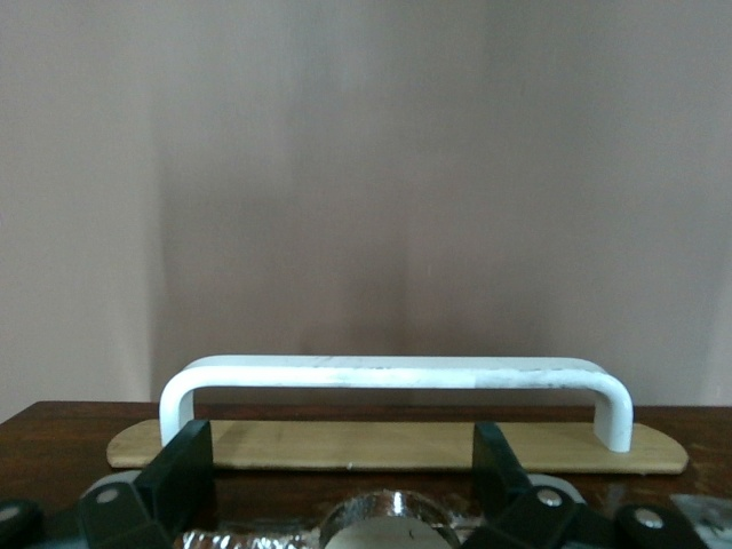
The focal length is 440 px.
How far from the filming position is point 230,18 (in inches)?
10.19

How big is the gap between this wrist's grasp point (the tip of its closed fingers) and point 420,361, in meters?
0.043

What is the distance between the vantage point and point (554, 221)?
0.940 feet

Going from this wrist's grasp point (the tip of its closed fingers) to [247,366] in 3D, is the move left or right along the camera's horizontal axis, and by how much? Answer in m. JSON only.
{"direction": "left", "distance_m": 0.036}

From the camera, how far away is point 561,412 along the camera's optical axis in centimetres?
21.4

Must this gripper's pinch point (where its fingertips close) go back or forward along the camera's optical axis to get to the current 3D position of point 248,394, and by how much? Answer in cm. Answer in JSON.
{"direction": "forward", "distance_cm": 11.4}

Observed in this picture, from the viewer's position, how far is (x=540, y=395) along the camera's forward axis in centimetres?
31.5

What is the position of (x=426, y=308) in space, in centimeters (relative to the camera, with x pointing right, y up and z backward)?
(3.8, -2.0, -30.2)

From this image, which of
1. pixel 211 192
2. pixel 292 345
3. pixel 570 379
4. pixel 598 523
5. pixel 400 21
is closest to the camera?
pixel 598 523

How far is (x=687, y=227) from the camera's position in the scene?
286 mm

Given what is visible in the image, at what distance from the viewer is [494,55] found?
0.859 ft

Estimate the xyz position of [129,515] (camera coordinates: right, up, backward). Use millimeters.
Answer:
(-53, -52, -98)

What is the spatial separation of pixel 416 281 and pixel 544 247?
0.087 m

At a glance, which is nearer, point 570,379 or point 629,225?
point 570,379

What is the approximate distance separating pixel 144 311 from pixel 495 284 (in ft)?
0.793

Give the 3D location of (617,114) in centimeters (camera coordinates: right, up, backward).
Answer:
(15.2, 10.1, -27.0)

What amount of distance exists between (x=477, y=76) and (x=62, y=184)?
0.272 meters

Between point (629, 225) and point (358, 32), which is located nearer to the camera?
point (358, 32)

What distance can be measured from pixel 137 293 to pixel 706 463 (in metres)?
0.326

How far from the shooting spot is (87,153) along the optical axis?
0.280m

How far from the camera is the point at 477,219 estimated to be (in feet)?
0.940

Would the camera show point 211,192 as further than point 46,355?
No

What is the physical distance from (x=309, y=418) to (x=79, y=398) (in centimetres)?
21.5

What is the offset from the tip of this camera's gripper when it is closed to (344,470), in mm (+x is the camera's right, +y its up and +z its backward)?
(1, -10, -3)

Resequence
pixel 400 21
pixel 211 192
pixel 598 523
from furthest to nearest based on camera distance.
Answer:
1. pixel 211 192
2. pixel 400 21
3. pixel 598 523

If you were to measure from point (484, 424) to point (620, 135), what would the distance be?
22.0cm

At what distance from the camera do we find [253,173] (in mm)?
281
